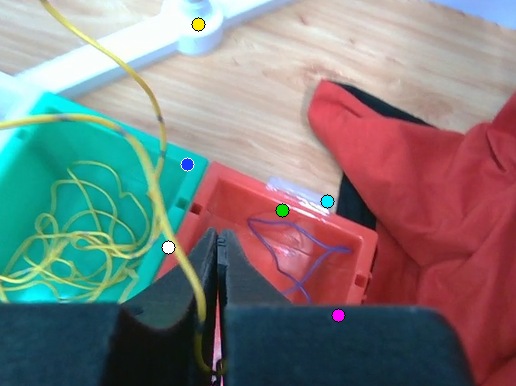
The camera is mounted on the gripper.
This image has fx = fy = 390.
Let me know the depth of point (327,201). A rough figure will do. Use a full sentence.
Relative to the camera, point (327,201) sits at a depth of 14 inches.
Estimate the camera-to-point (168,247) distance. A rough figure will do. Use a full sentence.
From the viewpoint of this photo, point (168,247) is 9 inches away.
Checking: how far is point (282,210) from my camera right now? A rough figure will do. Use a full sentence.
The range from the camera to point (282,210) is 10 inches.
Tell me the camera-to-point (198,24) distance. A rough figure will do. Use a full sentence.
The estimated depth of point (198,24) from the camera is 14 inches.
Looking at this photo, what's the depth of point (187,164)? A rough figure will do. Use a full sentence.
Looking through the camera, point (187,164) is about 10 inches away.
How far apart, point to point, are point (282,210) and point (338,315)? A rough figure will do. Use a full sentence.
Point (282,210) and point (338,315) sit about 9 inches from each other.
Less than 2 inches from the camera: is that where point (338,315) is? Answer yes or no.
yes
